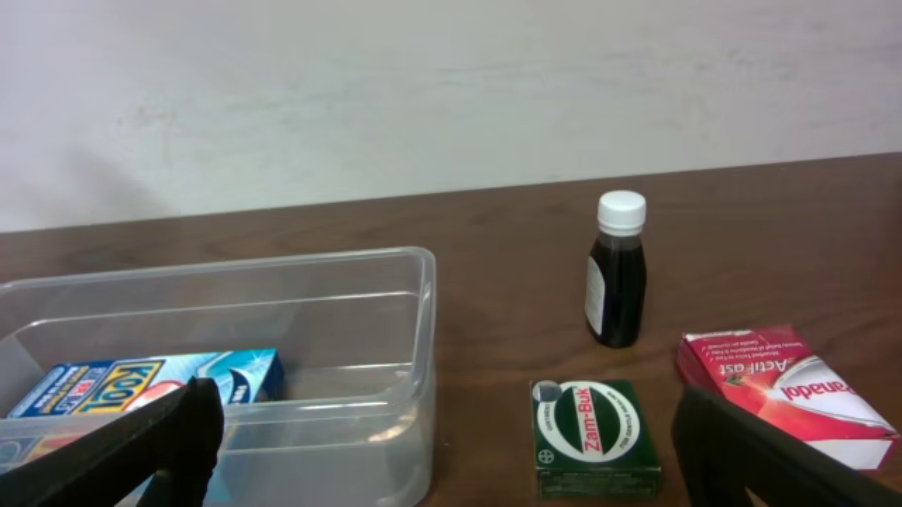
If you read the photo like a line of English text, does the red box at <756, 365> come after or before the middle?
after
Which side of centre, right or left, is the only one the bottle at <615, 279> is present in?
right
